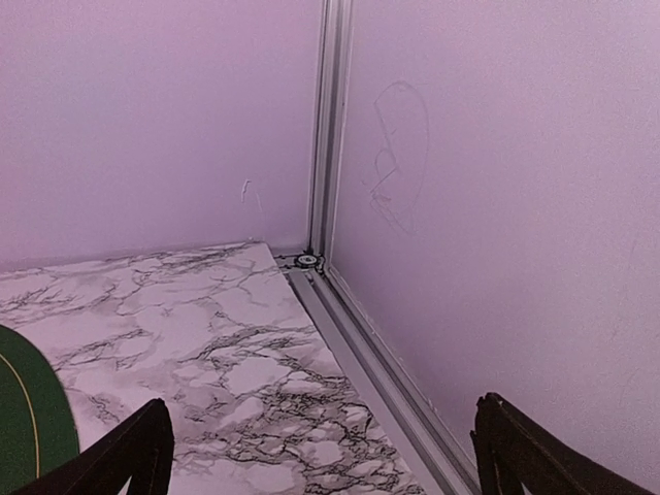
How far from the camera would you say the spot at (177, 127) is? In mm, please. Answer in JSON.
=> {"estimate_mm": 413}
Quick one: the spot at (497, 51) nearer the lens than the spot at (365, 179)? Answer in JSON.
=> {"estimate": true}
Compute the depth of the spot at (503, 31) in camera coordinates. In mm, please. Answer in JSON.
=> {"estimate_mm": 196}
